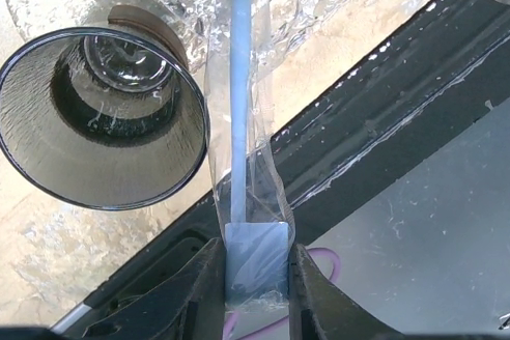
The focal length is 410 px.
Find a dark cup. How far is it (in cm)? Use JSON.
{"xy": [100, 118], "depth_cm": 22.0}
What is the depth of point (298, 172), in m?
0.334
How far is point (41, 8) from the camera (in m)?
0.229
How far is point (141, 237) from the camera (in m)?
0.346
